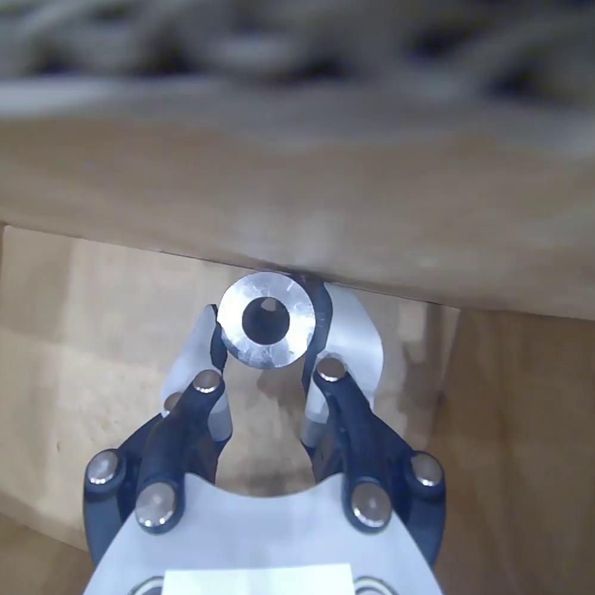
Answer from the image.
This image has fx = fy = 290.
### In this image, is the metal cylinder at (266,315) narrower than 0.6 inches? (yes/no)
No

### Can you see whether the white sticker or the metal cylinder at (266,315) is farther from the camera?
The metal cylinder

